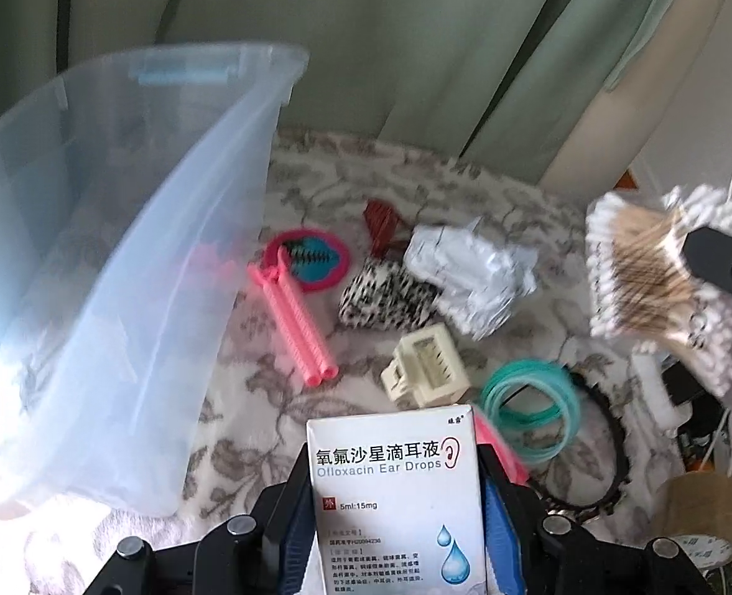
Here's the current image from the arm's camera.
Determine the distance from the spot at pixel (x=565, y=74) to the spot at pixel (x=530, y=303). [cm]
~27.5 cm
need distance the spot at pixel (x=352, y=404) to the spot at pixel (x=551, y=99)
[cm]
Straight line: 40.8 cm.
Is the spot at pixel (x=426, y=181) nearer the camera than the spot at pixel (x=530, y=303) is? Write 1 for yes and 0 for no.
0
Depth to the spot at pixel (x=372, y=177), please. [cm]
It's about 41.9 cm away.
